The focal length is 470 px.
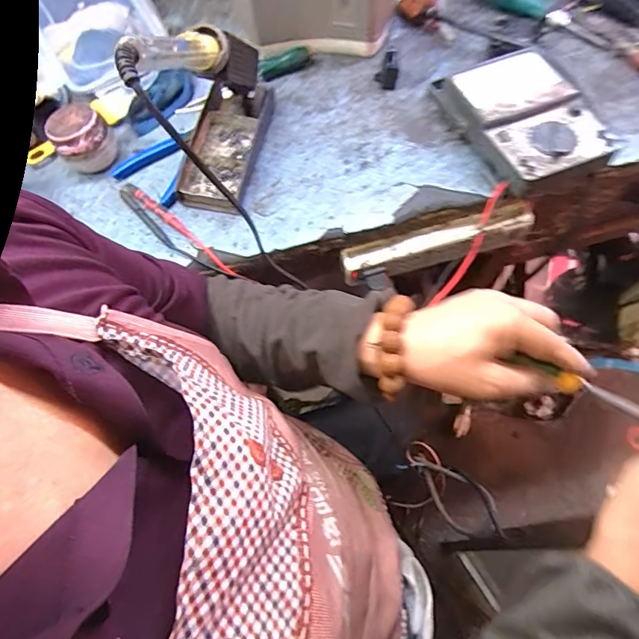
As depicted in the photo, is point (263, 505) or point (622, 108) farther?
point (622, 108)

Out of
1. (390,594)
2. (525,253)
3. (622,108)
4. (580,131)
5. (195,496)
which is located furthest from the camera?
(525,253)

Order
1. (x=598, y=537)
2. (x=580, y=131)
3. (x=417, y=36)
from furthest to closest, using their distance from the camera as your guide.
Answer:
(x=417, y=36) → (x=580, y=131) → (x=598, y=537)

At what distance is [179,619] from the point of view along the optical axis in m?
0.177

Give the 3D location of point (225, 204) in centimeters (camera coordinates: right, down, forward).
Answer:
(-9.9, -12.1, 49.4)

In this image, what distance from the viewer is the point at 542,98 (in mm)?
489

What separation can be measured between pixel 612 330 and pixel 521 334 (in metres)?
1.126

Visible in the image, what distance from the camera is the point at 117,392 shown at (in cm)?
22.6

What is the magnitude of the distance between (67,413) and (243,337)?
0.708ft

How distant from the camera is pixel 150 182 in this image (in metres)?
0.528

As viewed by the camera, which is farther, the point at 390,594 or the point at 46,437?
the point at 390,594

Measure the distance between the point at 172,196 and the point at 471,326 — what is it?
34.3 centimetres

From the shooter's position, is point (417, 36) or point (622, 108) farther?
point (417, 36)

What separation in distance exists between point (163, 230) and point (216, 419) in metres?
0.321

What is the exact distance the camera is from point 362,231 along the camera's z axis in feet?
1.587

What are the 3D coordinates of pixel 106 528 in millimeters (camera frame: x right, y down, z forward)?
(-87, 85, 191)

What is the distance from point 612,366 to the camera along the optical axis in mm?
1249

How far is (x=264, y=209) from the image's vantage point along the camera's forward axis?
498mm

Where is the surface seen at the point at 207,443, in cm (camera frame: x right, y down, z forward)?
(-5.1, 5.7, 21.5)

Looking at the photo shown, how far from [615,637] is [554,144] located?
40.9cm

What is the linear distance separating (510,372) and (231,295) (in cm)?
25.8

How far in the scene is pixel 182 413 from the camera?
27.4 centimetres

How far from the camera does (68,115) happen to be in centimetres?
49.5
